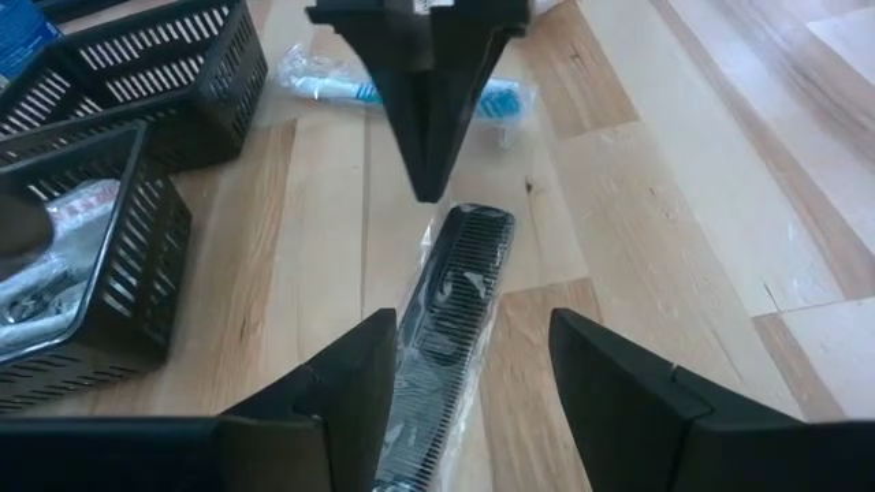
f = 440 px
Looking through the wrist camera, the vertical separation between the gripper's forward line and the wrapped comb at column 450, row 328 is 3.0 cm down.
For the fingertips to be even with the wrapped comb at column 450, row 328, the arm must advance 5.2 cm.
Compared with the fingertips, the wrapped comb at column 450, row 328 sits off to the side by 0.6 cm left.
